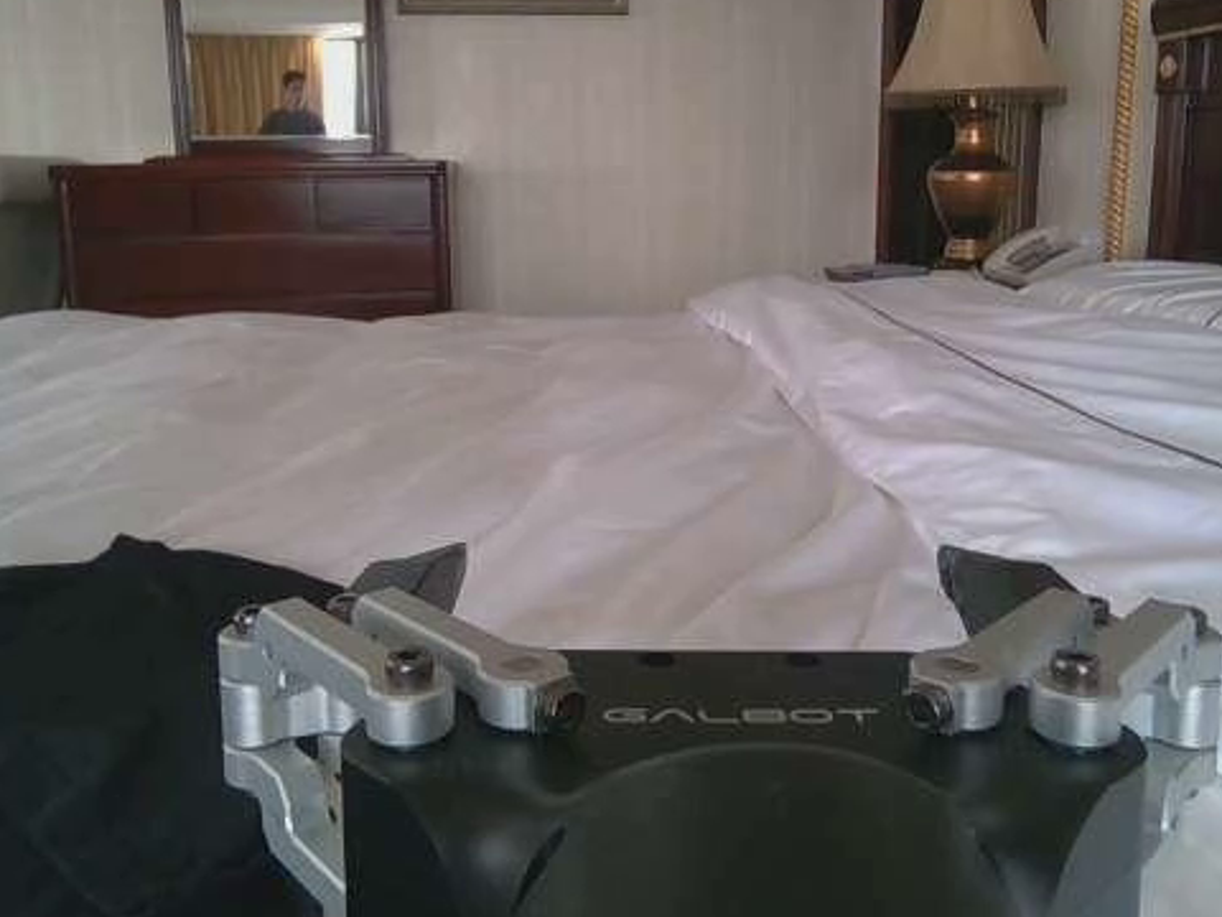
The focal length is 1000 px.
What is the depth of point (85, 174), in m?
2.965
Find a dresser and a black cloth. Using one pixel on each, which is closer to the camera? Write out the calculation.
Dresser: at (248, 233), depth: about 305.0 cm
Black cloth: at (67, 678), depth: about 49.3 cm
Comparison: 49.3 < 305.0
Answer: black cloth
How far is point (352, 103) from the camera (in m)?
3.447
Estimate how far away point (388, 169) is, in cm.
308.2
